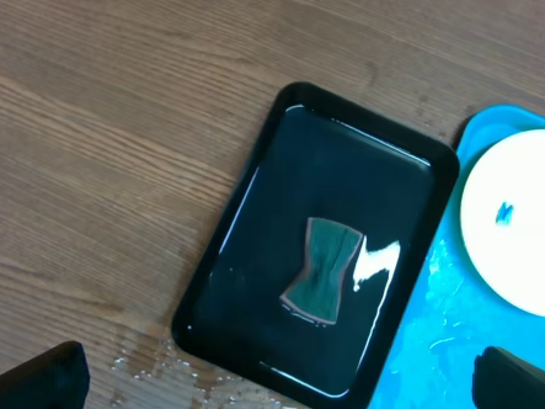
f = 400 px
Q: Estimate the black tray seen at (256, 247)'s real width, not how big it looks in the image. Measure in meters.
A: Roughly 0.192 m
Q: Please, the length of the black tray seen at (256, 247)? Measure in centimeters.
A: Roughly 27.9 cm
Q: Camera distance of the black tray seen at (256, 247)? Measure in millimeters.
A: Roughly 393 mm
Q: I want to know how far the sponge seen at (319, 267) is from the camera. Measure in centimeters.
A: Roughly 39.2 cm
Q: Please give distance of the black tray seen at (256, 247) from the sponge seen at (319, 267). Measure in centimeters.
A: Roughly 6.5 cm
